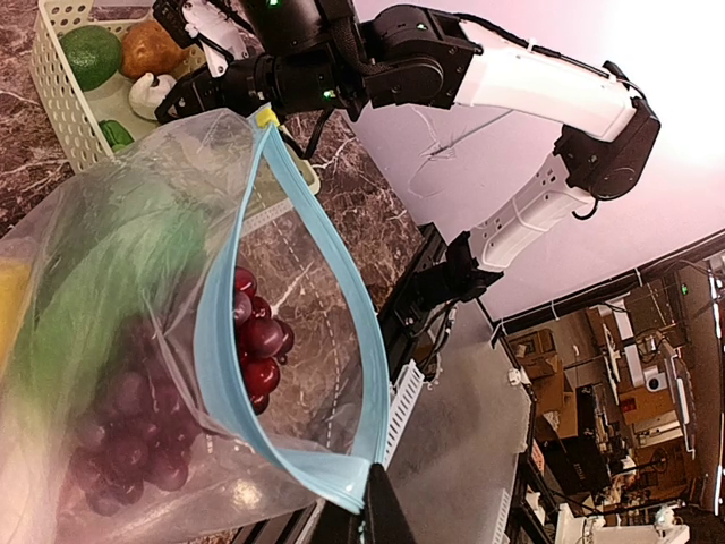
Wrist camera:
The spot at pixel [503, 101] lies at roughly 27.5 centimeters from the camera.
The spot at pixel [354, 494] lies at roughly 7.3 centimeters from the camera.
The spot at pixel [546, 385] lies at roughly 306.0 centimeters from the camera.
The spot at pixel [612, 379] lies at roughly 352.4 centimeters from the camera.
